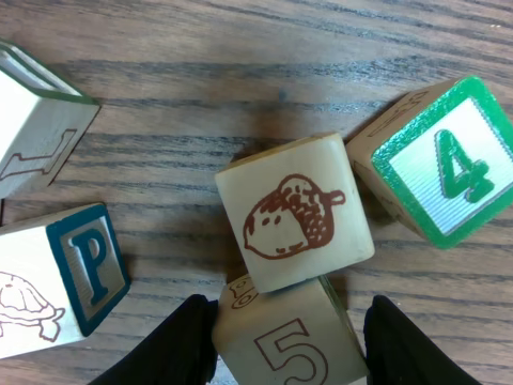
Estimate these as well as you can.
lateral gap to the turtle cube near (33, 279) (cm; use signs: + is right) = -5.6
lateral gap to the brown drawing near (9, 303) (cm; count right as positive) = -6.3
